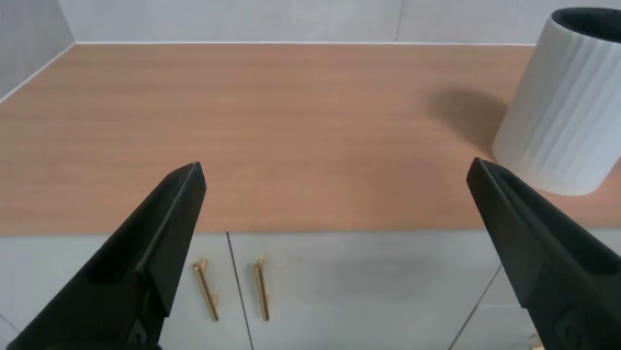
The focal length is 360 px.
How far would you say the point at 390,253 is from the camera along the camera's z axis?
483 mm

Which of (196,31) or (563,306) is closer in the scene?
(563,306)

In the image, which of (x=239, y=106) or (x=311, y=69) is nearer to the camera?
(x=239, y=106)

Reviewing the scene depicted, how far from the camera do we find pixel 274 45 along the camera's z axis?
872mm

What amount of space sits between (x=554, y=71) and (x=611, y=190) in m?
0.199

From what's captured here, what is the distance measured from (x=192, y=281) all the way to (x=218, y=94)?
1.116 ft

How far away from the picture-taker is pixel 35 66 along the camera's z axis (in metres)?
0.724

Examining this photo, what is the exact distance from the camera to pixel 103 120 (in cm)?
58.1

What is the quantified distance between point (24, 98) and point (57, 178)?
280mm

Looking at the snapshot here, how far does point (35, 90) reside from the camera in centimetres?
65.7

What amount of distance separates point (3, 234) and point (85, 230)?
0.090 metres

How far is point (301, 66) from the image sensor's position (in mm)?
775

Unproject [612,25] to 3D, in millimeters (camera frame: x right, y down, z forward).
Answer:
(358, -176, 419)

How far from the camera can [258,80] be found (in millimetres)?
713

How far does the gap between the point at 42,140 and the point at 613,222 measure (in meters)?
0.801

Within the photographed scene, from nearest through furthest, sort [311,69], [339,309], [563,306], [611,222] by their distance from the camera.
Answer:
[563,306] → [611,222] → [339,309] → [311,69]

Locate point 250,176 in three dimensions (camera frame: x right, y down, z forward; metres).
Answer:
(-0.079, 0.001, 0.478)

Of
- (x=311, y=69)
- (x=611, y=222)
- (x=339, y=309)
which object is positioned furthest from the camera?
(x=311, y=69)

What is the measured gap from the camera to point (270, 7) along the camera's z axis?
0.834 m

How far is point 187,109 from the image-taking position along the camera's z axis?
2.026 feet

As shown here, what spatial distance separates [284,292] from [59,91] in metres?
0.550

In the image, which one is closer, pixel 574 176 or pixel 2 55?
pixel 574 176

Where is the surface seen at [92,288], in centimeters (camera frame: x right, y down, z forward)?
(-4.6, 2.4, 7.4)
